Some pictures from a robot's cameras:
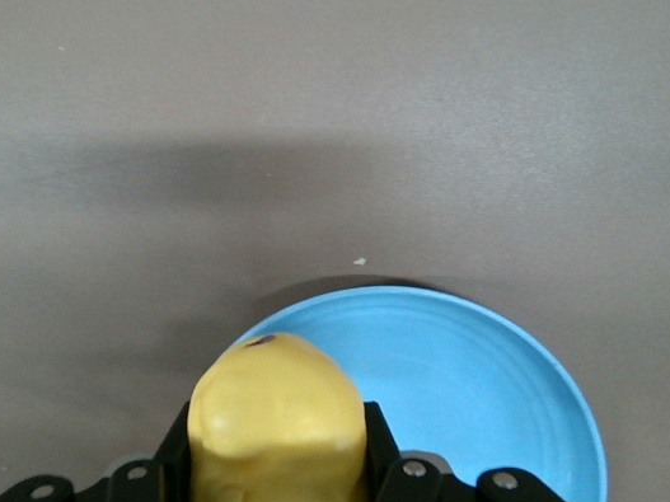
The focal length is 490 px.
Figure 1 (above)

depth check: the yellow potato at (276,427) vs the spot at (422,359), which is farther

The spot at (422,359).

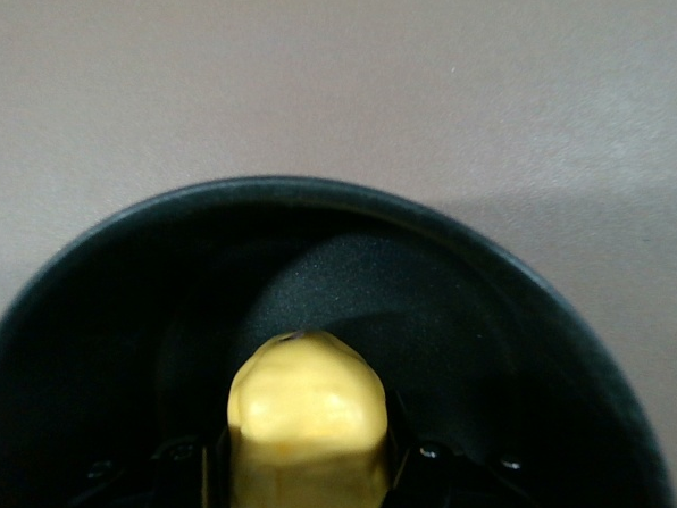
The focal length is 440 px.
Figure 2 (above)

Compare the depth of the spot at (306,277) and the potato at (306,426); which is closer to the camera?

The potato at (306,426).

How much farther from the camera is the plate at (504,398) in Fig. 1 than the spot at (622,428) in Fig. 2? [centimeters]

11.3 cm.

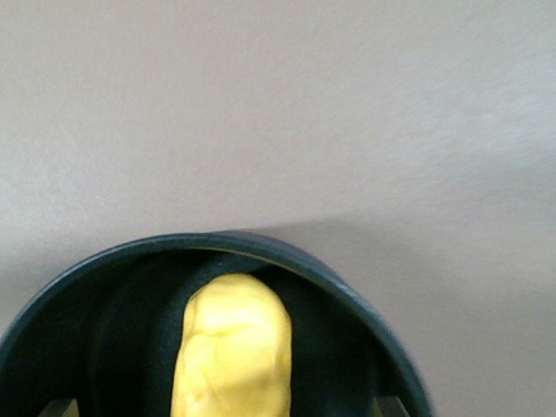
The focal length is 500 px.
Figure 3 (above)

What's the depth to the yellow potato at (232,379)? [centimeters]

20.2 cm.

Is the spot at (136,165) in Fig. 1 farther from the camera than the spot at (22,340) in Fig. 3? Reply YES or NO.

YES.

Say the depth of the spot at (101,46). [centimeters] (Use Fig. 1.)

22.7 cm.

